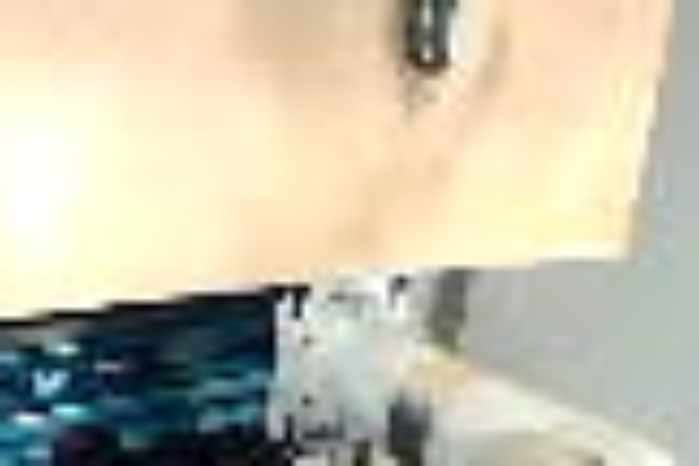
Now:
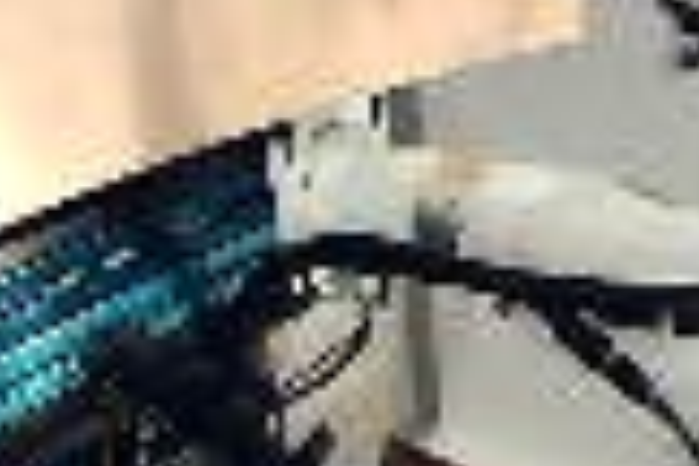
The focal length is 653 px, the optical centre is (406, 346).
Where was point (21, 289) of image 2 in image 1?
[15, 372]
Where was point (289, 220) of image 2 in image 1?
[286, 368]
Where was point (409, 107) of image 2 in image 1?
[457, 272]
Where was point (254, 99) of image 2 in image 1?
[281, 254]
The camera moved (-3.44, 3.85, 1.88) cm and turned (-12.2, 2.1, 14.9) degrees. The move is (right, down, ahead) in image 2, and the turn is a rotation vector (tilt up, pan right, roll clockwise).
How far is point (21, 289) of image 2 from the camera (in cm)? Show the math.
In image 1: (15, 372)
Lens distortion: too large to triangulate
Depth by eye ~ 37.3 cm
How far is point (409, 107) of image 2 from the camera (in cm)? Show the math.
In image 1: (457, 272)
Lens distortion: too large to triangulate
Depth by eye ~ 148.3 cm
